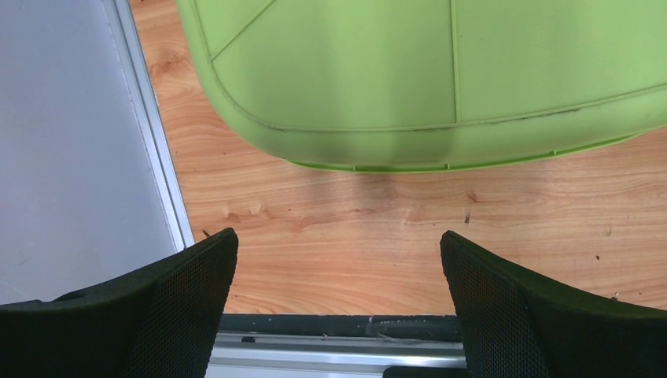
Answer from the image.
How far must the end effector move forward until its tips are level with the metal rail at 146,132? 0.161 m
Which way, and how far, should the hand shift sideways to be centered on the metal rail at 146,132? Left: 0.184 m
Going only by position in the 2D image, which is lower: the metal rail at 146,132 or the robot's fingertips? The robot's fingertips
